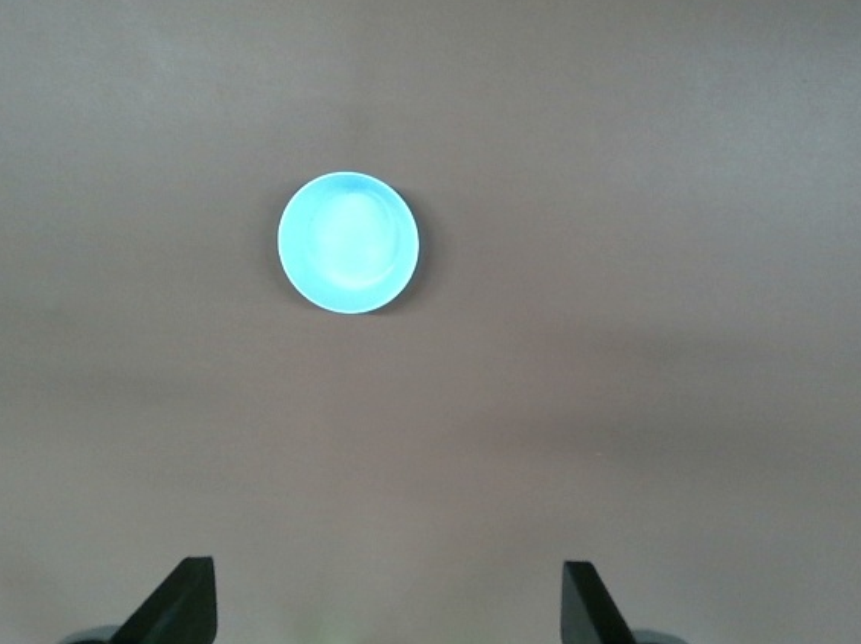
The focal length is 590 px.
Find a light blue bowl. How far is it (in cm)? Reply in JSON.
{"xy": [346, 232], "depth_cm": 54.1}
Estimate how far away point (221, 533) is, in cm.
63.4
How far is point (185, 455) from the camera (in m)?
0.607
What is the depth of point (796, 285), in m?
0.561
